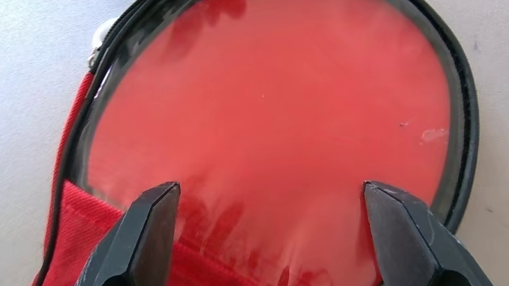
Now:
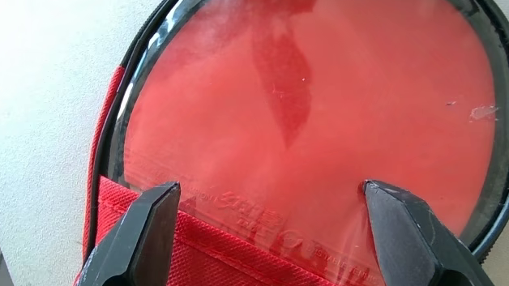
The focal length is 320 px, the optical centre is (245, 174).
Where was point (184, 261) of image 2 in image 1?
hidden
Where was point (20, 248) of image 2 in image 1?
out of view
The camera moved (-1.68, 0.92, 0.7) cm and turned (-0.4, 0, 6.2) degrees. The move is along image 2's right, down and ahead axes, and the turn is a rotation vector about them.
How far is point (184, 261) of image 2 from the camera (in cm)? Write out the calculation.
Match in image 1: hidden, so can't triangulate
Estimated depth: about 12.5 cm
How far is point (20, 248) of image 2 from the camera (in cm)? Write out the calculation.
Match in image 1: out of view, so can't triangulate
Estimated depth: about 14.2 cm
